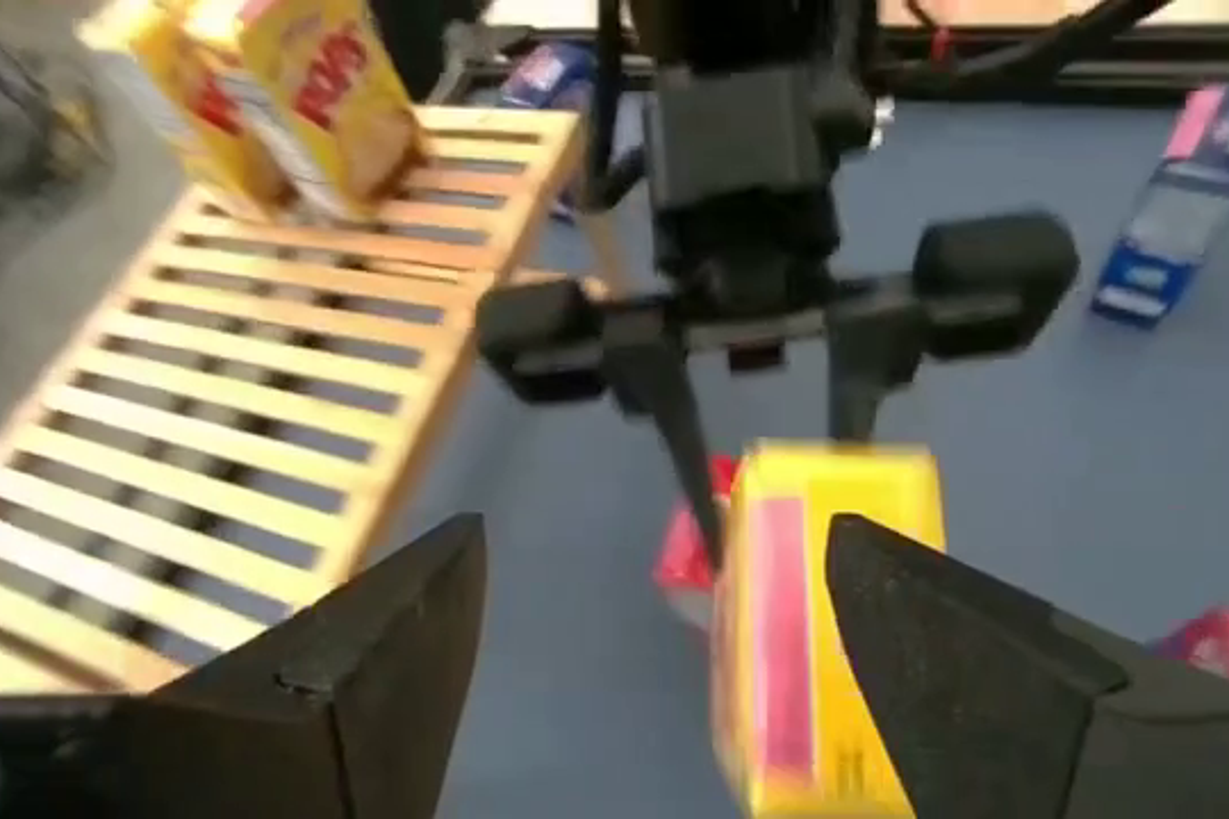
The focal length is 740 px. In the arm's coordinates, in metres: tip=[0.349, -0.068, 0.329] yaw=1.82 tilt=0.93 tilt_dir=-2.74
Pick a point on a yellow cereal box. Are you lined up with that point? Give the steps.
Yellow cereal box: at (299, 58)
Going straight down, the gripper lands at: (744, 789)
Gap right in the image: about -0.172 m
Gap up in the image: about 0.300 m
Image right, in the arm's axes = (cos(yaw), sin(yaw)) = (cos(1.82), sin(1.82)) = (-0.247, 0.969)
Image up, in the arm's axes = (-sin(yaw), cos(yaw)) = (-0.969, -0.247)
Move = gap right * image right + gap up * image up = -0.172 * (-0.247, 0.969) + 0.300 * (-0.969, -0.247) = (-0.248, -0.241) m
Goal = tip + move = (0.349, -0.068) + (-0.248, -0.241) = (0.101, -0.309) m
Length of the move = sqrt((-0.248)^2 + (-0.241)^2) = 0.346 m
Lined up (within 0.02 m)? 0.346 >= 0.02, so no
